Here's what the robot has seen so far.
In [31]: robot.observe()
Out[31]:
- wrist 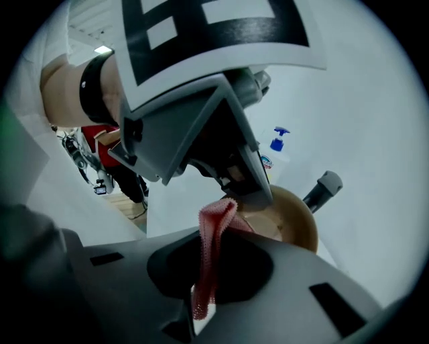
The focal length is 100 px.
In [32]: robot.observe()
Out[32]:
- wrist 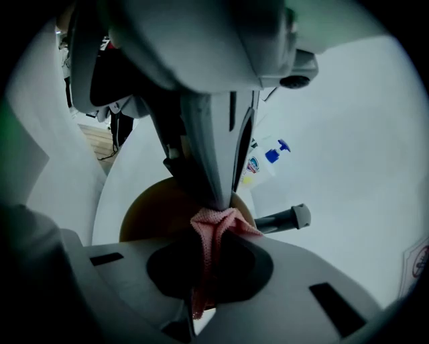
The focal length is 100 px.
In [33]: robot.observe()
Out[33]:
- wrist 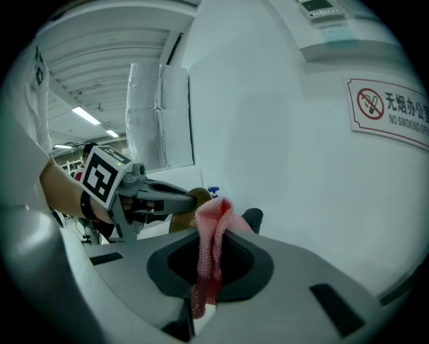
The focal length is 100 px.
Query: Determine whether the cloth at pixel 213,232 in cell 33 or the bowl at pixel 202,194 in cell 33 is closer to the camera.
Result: the cloth
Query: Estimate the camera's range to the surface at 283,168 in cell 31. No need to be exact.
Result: about 9 in
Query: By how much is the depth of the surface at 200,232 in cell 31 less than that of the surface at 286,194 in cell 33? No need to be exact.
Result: 7 in
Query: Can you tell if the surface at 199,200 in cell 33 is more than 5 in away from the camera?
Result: yes
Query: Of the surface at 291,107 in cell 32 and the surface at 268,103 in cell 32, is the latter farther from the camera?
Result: yes
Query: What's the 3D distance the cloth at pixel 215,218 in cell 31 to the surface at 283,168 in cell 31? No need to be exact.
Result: about 9 in
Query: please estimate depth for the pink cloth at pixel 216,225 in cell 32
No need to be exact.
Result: about 3 in
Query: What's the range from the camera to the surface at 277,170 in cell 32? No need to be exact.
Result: about 12 in
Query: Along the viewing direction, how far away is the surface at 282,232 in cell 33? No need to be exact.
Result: about 10 in
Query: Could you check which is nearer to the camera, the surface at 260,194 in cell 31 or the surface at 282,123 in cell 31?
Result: the surface at 260,194 in cell 31
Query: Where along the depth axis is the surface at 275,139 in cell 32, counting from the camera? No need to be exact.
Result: about 13 in
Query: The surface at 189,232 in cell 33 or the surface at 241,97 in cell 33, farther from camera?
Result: the surface at 241,97 in cell 33
